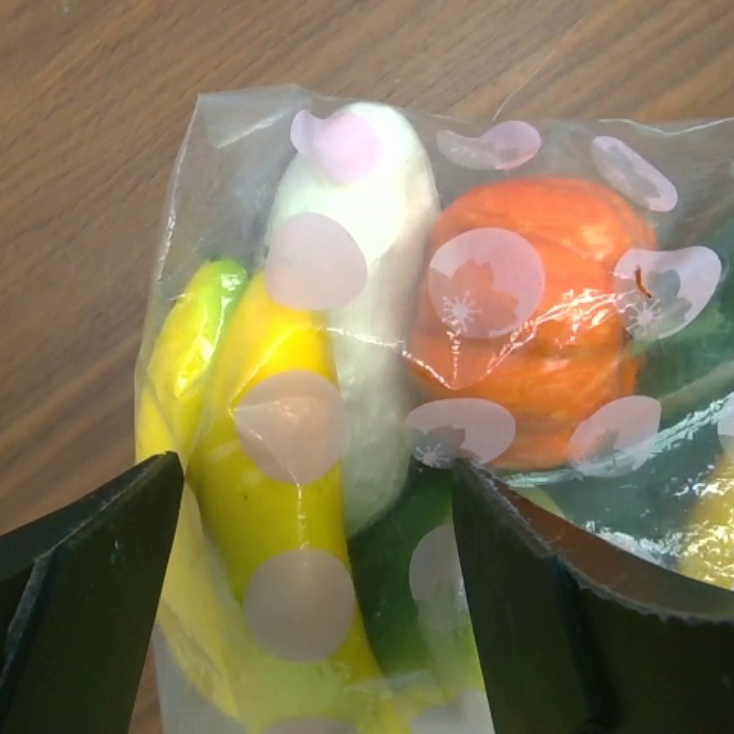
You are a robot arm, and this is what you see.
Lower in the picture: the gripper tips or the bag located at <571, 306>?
The gripper tips are lower in the picture.
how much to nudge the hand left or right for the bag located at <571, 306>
Close to 0.063 m to the right.
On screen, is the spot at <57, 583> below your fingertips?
Yes.
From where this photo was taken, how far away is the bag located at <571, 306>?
About 0.146 m from the camera.
